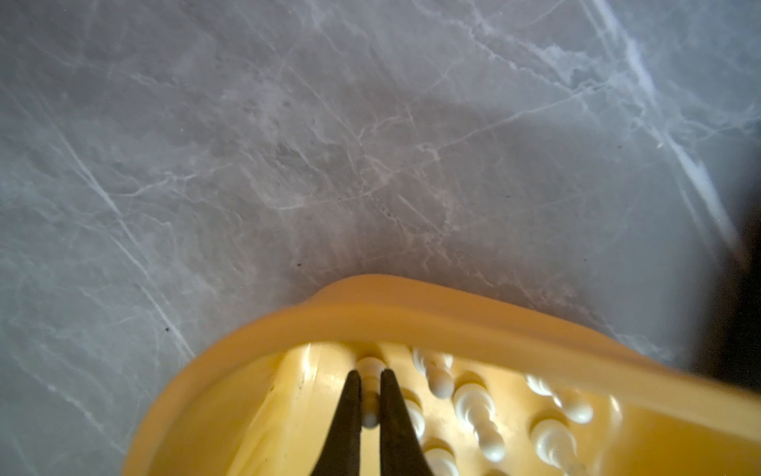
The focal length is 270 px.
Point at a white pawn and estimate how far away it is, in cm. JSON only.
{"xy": [553, 440], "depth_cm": 10.3}
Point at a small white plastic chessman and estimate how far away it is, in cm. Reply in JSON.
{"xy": [474, 402], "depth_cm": 10.2}
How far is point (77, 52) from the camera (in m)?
0.110
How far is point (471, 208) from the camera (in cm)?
10.4
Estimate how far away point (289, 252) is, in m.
0.112
